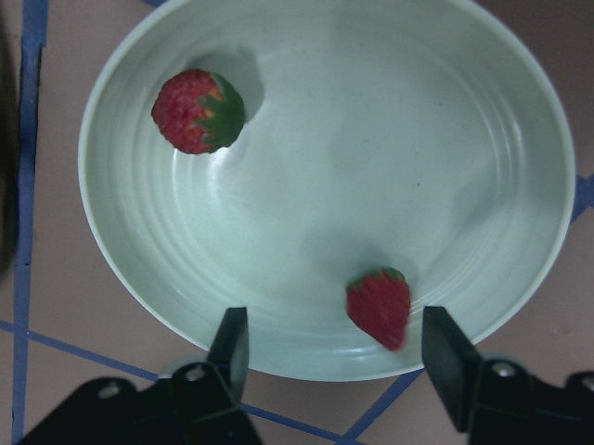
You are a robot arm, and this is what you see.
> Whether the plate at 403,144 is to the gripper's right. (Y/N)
Y
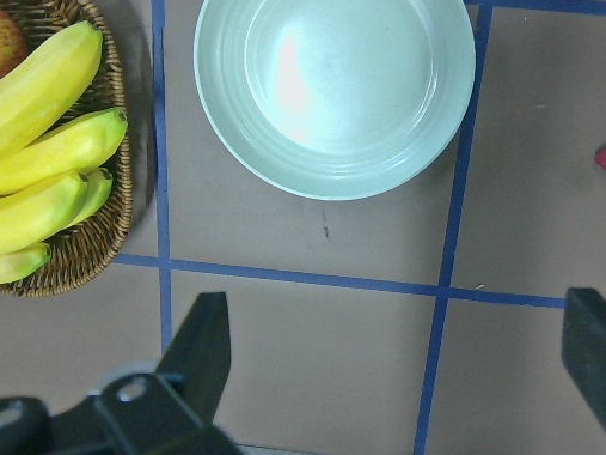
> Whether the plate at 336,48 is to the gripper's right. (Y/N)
N
